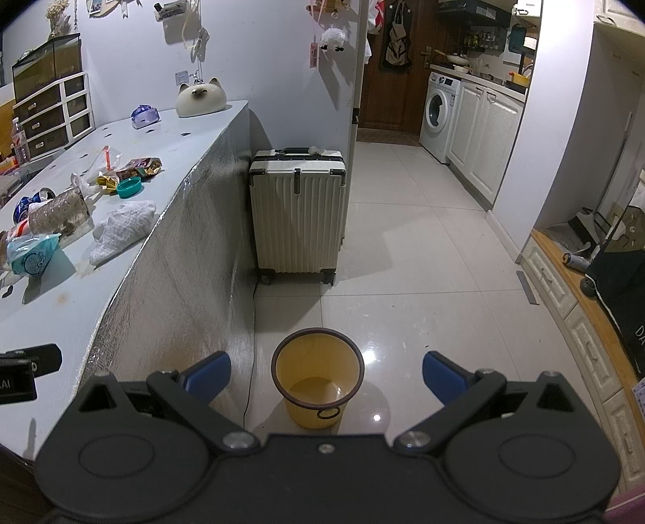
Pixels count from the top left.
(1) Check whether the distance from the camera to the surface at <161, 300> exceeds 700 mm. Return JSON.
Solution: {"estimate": false}
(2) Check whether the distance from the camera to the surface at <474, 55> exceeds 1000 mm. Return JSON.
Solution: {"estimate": true}
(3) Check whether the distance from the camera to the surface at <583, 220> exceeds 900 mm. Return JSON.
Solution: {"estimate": true}
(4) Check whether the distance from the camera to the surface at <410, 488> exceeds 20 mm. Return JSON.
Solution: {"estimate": true}
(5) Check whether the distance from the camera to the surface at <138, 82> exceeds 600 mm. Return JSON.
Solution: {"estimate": true}
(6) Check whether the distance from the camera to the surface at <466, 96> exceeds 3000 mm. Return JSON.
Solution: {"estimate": false}
